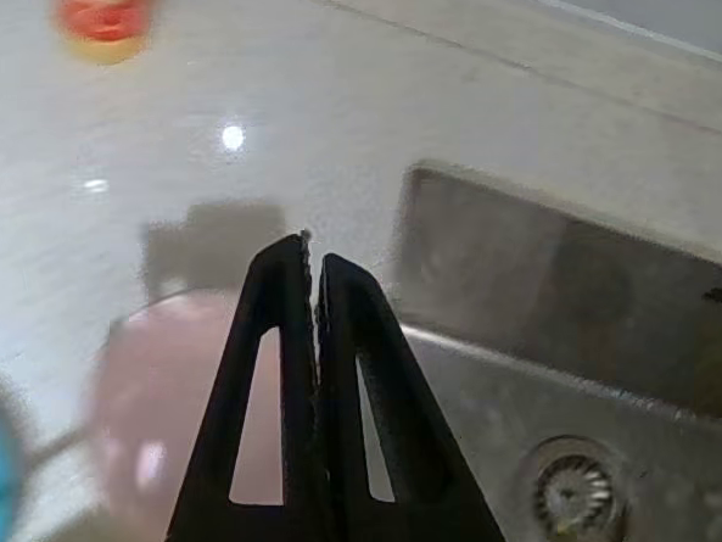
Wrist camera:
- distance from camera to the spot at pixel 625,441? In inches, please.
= 27.7
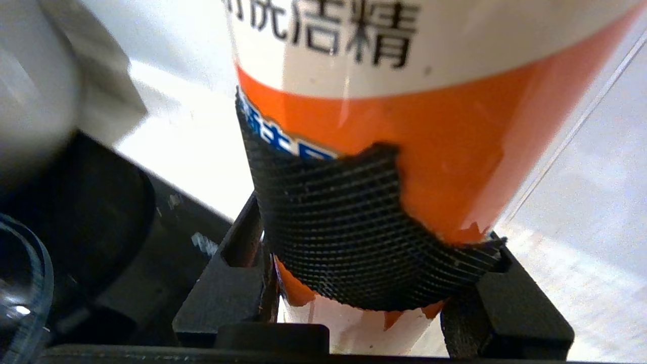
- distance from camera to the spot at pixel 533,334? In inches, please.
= 2.9
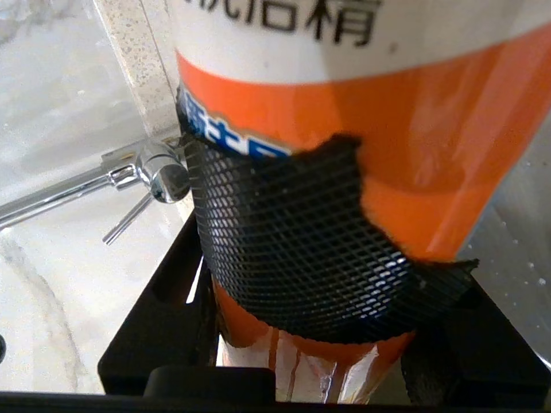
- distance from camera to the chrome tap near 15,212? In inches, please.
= 14.8
